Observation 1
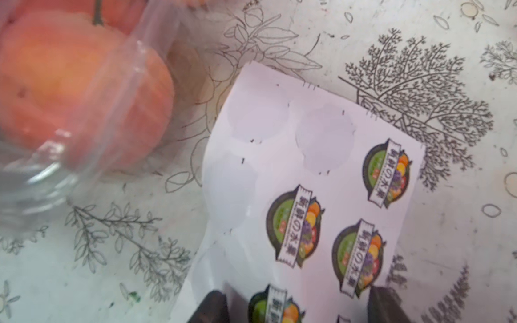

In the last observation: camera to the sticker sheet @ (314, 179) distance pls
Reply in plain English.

The sticker sheet @ (314, 179) sits 9.5 cm from the camera.

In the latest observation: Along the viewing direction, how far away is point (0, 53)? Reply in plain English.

Point (0, 53) is at a depth of 8.4 cm.

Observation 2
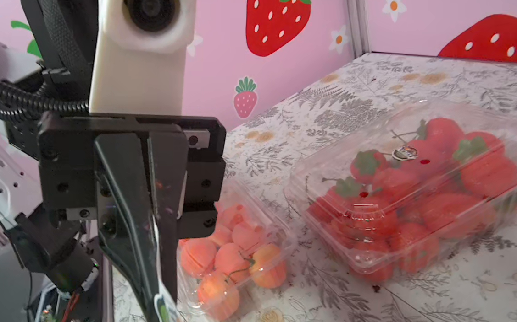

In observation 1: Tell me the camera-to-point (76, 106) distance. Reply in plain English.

The distance from the camera to point (76, 106) is 7.8 cm.

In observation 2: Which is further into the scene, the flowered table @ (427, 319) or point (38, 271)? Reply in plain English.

Of the flowered table @ (427, 319) and point (38, 271), the camera is farther from point (38, 271).

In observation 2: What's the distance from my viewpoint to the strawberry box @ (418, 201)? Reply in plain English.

From where the picture was taken, the strawberry box @ (418, 201) is about 33.1 cm away.

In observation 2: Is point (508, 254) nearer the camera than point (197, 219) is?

No.

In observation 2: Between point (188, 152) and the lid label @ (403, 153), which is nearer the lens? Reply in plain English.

Looking at the lid label @ (403, 153) and point (188, 152), what sits nearer the lens is point (188, 152).

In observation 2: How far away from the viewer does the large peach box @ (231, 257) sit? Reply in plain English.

The distance between the lens and the large peach box @ (231, 257) is 33.7 cm.

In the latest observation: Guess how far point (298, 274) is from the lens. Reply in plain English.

The distance between the lens and point (298, 274) is 36.5 cm.

